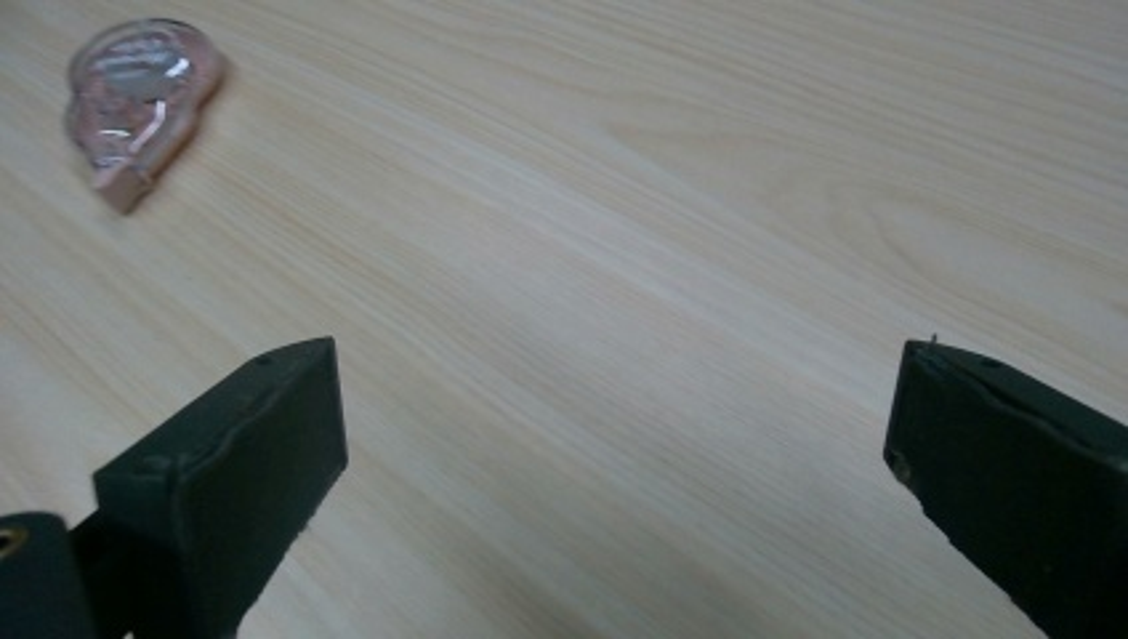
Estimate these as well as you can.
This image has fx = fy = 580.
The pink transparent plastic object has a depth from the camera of twenty-two centimetres.
